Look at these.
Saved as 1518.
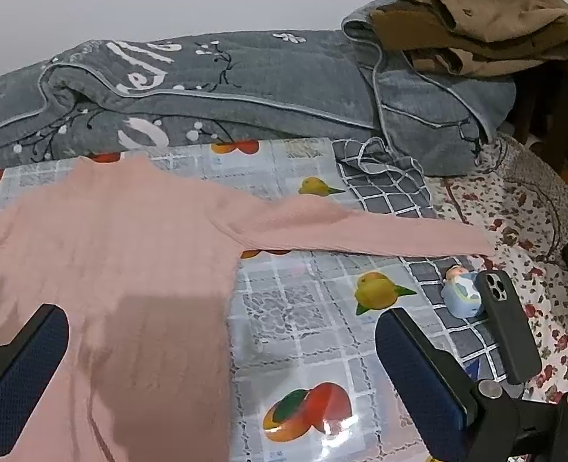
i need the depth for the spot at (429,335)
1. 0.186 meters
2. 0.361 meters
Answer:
2. 0.361 meters
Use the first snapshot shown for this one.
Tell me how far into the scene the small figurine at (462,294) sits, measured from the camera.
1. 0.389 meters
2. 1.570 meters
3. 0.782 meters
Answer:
1. 0.389 meters
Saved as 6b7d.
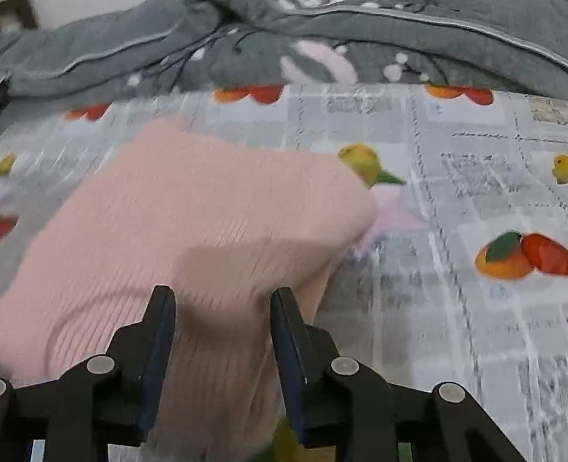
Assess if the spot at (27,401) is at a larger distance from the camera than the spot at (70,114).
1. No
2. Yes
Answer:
1. No
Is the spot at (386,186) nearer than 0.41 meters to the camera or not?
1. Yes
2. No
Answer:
1. Yes
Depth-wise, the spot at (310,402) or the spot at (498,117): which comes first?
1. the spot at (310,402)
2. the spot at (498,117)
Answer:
1. the spot at (310,402)
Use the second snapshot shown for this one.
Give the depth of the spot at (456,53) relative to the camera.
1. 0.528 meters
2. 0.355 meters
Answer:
2. 0.355 meters
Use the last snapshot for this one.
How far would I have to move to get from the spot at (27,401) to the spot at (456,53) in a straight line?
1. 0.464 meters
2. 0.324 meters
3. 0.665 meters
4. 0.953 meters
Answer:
1. 0.464 meters
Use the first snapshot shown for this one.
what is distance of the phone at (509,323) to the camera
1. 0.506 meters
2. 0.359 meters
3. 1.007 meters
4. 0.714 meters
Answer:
2. 0.359 meters
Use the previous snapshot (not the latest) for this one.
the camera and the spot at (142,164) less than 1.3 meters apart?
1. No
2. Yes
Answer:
2. Yes
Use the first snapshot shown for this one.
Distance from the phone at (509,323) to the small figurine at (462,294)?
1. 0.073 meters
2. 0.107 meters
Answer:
1. 0.073 meters
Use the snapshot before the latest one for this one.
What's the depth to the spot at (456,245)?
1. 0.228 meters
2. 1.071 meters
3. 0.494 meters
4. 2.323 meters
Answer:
3. 0.494 meters
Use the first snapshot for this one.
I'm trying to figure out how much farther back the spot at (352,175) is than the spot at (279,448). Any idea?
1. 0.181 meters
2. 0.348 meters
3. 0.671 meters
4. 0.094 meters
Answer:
2. 0.348 meters
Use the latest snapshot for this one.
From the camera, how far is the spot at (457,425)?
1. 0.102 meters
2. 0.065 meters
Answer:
2. 0.065 meters
